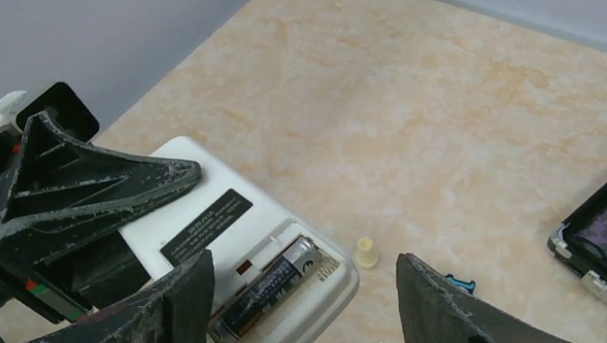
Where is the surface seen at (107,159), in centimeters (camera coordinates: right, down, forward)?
(-9.2, -0.6, 21.2)

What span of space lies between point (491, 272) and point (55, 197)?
385mm

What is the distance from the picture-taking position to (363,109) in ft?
1.898

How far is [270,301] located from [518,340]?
79mm

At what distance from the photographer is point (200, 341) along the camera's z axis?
12.8cm

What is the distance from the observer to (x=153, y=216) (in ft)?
0.604

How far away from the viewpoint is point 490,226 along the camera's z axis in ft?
1.492

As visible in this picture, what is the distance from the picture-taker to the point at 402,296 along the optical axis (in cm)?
13.7

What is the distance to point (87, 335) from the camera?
80mm

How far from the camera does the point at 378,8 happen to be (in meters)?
0.687

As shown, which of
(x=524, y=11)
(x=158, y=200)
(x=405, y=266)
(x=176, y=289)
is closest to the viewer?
(x=176, y=289)

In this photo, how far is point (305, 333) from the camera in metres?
0.132

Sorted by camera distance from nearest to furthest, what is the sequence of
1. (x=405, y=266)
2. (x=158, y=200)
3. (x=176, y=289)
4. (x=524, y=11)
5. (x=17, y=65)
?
(x=176, y=289) → (x=405, y=266) → (x=158, y=200) → (x=17, y=65) → (x=524, y=11)

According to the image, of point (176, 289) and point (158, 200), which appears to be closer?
point (176, 289)

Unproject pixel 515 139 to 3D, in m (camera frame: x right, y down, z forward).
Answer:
(0.246, -0.037, 0.509)

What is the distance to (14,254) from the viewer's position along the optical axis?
0.177m

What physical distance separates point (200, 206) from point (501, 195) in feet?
1.279

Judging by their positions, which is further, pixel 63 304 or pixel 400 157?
pixel 400 157

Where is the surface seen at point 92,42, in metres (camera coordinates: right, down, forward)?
(-0.293, -0.178, 0.638)

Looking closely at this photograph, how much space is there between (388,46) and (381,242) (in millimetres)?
304

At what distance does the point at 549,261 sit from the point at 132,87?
62.5 cm

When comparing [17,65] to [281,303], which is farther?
[17,65]

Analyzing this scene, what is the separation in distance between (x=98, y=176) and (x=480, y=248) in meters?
0.369
